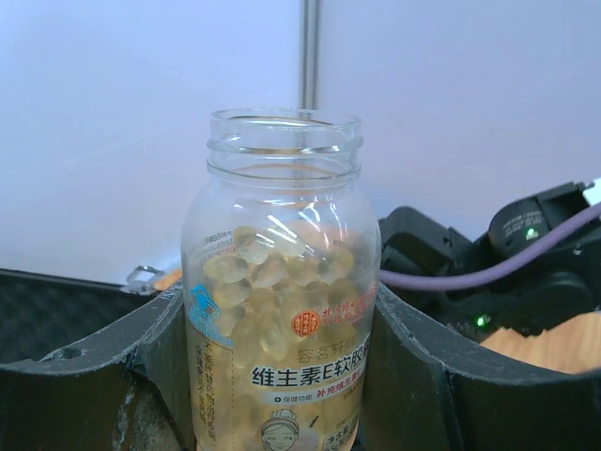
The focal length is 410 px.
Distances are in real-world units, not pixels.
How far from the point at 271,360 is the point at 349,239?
0.031 metres

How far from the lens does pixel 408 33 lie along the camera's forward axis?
0.698 meters

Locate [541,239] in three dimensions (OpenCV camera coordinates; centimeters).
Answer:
(15.2, 0.9, 26.0)

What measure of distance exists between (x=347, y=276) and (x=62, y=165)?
0.552 meters

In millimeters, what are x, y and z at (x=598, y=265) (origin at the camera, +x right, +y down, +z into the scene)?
(178, 24, 248)

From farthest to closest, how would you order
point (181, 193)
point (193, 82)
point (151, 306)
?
point (181, 193) → point (193, 82) → point (151, 306)

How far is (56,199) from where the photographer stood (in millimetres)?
531

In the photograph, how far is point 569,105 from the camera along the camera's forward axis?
606 mm

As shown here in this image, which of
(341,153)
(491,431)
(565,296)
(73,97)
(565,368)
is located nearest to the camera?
(491,431)

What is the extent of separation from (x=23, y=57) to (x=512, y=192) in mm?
738

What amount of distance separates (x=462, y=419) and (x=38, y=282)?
0.411 metres

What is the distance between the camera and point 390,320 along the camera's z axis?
99 millimetres

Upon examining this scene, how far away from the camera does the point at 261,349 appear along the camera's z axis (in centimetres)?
8.6

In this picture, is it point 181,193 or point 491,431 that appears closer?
point 491,431

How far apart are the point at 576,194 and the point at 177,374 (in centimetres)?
28.0

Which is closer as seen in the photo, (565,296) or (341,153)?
(341,153)

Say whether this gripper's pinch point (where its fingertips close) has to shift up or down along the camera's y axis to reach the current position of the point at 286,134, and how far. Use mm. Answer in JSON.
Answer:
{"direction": "up", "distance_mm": 36}

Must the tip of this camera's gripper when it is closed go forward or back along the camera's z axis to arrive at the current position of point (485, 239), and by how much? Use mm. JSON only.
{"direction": "forward", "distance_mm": 171}

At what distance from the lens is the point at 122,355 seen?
7.1 centimetres

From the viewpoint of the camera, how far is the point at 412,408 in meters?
0.083

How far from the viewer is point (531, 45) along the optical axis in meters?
0.602

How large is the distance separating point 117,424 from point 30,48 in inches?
21.05

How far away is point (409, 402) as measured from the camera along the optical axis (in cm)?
8.4

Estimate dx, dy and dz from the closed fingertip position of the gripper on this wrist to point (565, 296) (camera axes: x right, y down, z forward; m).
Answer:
(0.168, 0.024, 0.102)

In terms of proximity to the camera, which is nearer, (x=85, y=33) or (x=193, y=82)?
(x=85, y=33)

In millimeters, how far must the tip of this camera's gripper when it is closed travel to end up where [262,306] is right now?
66

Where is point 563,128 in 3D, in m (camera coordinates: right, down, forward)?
(0.395, -0.146, 0.622)
